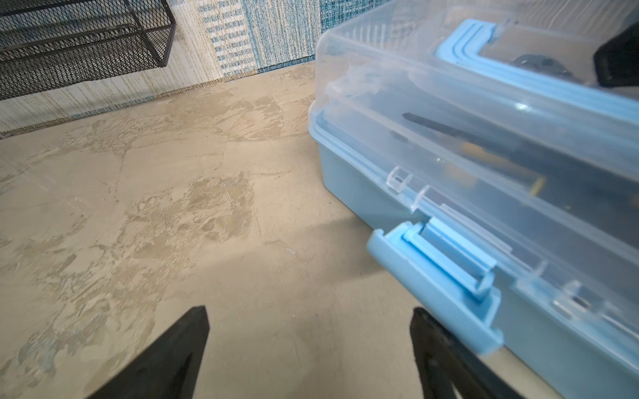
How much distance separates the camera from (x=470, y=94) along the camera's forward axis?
0.095m

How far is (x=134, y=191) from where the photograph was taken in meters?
0.266

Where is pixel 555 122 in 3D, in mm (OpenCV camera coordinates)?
(89, -23, 80)

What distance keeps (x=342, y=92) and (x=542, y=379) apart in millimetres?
200

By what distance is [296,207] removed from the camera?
0.222m

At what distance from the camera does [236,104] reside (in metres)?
0.349

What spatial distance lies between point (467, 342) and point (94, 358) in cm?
24.1

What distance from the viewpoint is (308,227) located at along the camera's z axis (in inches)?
8.19

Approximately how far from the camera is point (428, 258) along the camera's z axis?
0.094 metres

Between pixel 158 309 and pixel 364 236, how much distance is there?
0.179 metres

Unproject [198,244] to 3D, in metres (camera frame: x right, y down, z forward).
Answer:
(-0.103, 0.046, 0.212)

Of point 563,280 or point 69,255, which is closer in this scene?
point 563,280

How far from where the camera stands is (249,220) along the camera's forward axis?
0.725ft

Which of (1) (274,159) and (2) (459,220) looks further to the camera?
(1) (274,159)

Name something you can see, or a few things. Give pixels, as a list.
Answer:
- blue latch [439, 276]

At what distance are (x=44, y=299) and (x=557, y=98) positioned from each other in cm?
36.7

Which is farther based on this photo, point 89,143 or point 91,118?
point 91,118

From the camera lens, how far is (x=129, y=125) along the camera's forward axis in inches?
13.94
